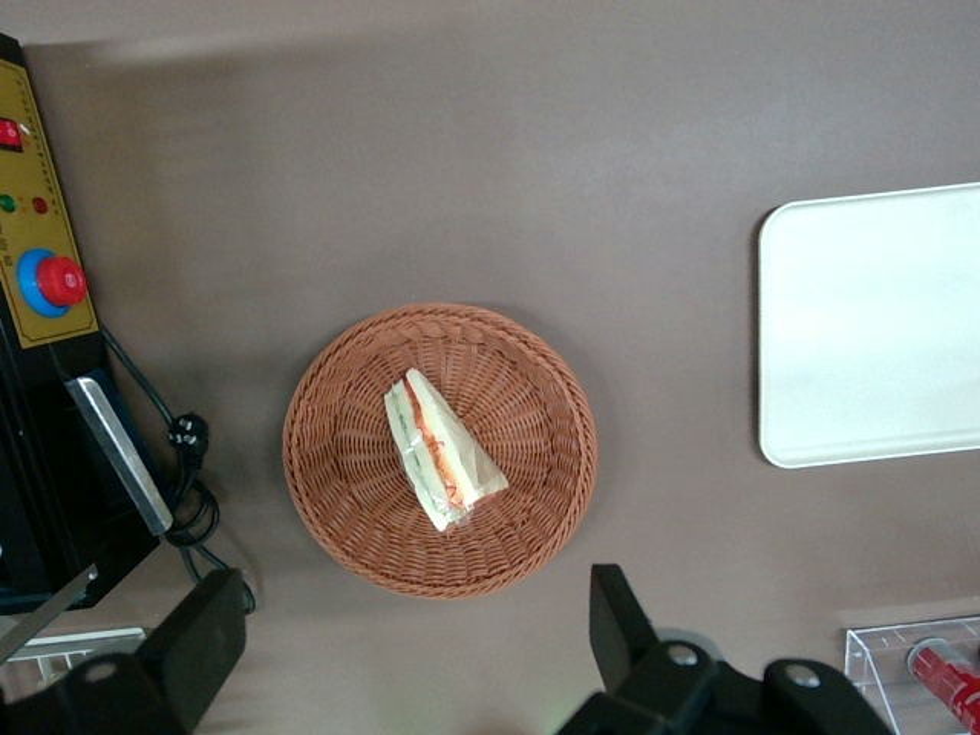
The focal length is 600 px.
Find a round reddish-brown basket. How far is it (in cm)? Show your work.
Pixel: (345, 507)
Opposite edges: (282, 450), (596, 450)
Size in pixels = 596 - 282 = 314 px
Physical size ≈ 29.2 cm
Depth = focal length × physical size / size in pixels = 600 × 29.2 / 314 = 55.8 cm
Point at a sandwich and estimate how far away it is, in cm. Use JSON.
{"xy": [441, 447], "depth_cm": 51.1}
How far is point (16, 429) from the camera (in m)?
0.461
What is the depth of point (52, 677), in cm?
67.2
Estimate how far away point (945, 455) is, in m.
0.619
